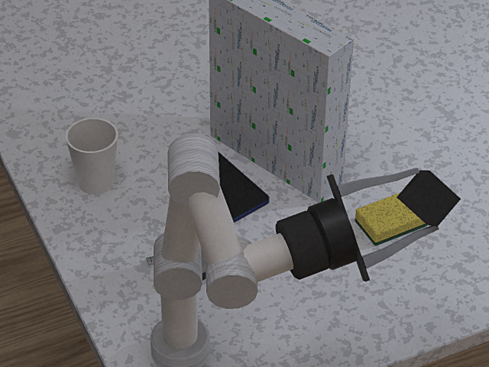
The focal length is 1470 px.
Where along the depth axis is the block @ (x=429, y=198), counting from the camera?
I'd say 1.75 m.

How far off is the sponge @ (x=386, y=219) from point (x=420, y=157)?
Around 0.17 m, point to point.

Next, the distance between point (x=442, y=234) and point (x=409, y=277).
Just about 0.10 m.

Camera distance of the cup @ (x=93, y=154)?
Somewhere near 2.09 m.

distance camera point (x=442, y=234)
It's 2.11 m away.

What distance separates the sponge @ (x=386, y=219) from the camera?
2.09 m, roughly.

